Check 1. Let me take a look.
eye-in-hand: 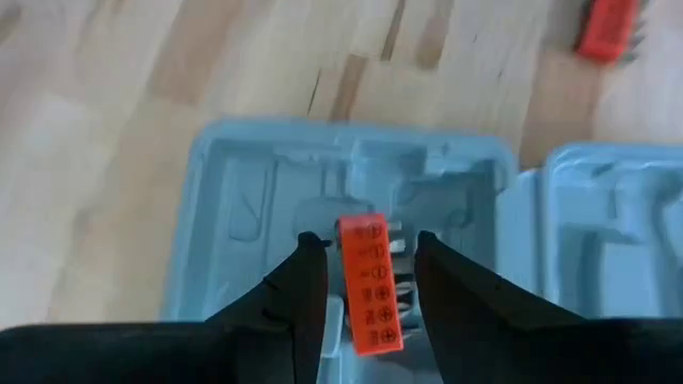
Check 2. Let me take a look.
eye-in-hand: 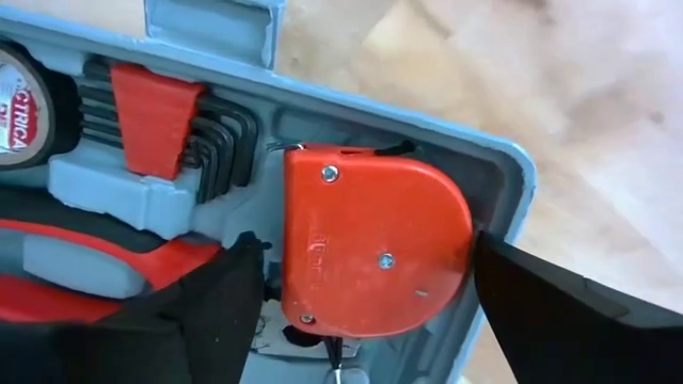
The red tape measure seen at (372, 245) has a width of 5.4 cm.
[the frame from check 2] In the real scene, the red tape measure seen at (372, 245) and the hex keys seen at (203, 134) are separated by 6.3 cm, point to point.
